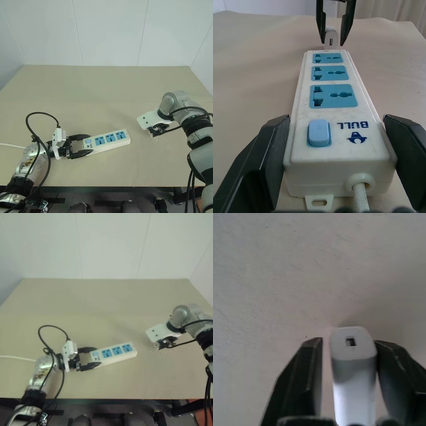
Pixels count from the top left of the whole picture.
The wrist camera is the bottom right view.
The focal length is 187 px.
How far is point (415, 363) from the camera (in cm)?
7.2
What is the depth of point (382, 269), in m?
0.11
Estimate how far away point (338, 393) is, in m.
0.09
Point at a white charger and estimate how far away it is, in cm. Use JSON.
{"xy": [352, 368], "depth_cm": 8.6}
